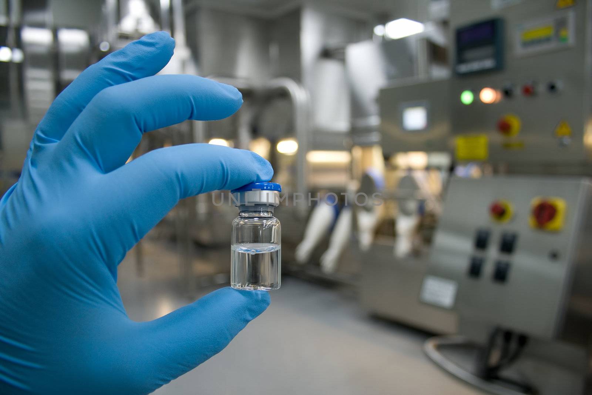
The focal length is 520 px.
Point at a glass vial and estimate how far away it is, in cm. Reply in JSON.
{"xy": [256, 238], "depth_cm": 20.5}
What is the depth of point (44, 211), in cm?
16.3
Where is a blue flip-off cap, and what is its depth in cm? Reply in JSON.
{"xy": [259, 187], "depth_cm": 18.3}
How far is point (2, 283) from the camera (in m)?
0.166
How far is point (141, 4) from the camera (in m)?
0.253
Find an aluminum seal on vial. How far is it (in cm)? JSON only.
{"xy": [257, 194], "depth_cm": 18.2}
